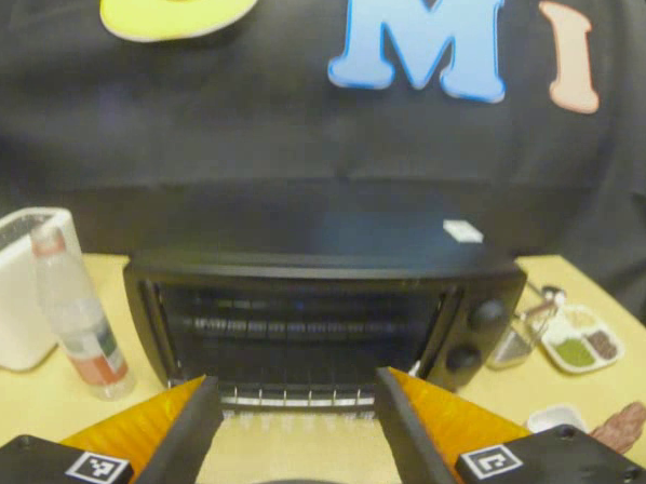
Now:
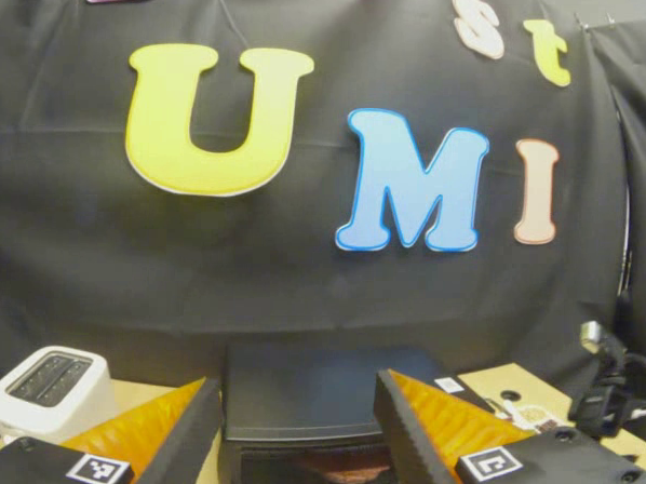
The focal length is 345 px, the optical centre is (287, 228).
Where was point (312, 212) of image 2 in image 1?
[301, 53]
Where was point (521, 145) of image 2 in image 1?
[544, 6]
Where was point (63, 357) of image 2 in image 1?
[32, 217]
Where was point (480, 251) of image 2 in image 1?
[509, 106]
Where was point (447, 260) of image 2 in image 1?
[470, 112]
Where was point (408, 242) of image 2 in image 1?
[419, 83]
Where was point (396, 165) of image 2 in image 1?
[394, 3]
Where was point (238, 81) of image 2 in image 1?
out of view
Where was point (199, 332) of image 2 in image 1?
[183, 190]
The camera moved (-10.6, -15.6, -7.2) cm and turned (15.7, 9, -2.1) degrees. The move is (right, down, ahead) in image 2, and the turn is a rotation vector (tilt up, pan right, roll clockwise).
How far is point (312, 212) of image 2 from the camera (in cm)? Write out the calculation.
Match in image 1: (301, 53)
Lens distortion: too large to triangulate
Estimated depth ~ 64.9 cm
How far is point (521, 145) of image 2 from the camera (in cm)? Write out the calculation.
Match in image 1: (544, 6)
Lens distortion: too large to triangulate
Estimated depth ~ 71.8 cm
